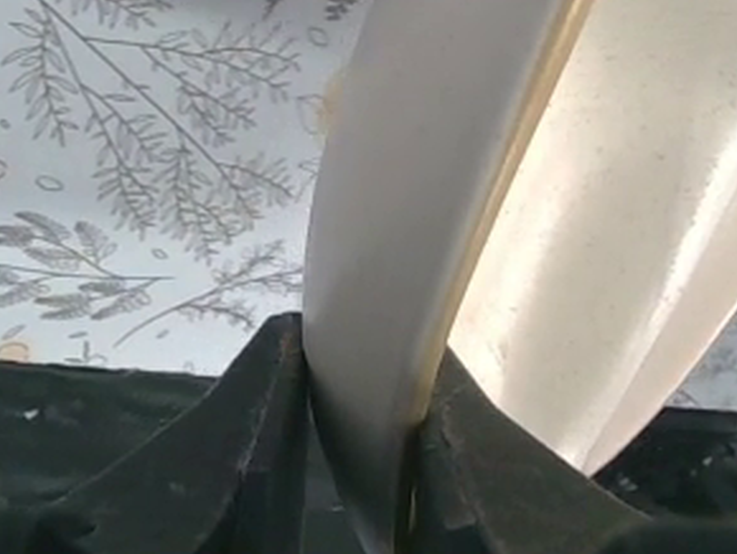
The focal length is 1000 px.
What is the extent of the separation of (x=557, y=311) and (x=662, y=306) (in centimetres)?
2.6

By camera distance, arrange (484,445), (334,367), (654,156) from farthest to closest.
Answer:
1. (654,156)
2. (334,367)
3. (484,445)

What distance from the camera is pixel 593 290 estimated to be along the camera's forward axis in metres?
0.190

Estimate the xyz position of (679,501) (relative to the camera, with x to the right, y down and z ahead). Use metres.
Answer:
(0.194, 0.139, 0.629)

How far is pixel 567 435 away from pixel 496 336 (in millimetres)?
37

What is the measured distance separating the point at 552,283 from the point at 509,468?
10.0 cm

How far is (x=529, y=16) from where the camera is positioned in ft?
0.296

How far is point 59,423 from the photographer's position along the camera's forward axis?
33.6cm

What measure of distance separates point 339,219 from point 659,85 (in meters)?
0.087

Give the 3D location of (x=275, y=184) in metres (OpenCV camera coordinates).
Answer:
(-0.030, -0.030, 0.323)

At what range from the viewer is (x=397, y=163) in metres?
0.104

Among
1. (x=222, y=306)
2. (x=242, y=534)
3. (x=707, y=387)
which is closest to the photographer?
(x=242, y=534)

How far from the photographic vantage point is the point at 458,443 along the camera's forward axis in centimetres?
9.4

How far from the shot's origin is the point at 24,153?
0.268 meters

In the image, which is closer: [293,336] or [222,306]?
[293,336]

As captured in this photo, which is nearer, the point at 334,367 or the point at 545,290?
the point at 334,367

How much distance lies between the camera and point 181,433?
96mm

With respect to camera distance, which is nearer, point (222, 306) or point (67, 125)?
point (67, 125)

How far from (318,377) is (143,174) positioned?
0.614 ft

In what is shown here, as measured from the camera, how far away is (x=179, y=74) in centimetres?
28.0

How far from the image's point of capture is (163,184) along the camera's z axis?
0.983 feet

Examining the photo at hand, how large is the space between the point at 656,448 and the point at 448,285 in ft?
1.786

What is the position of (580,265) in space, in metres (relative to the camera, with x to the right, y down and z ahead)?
(0.039, -0.002, 0.185)
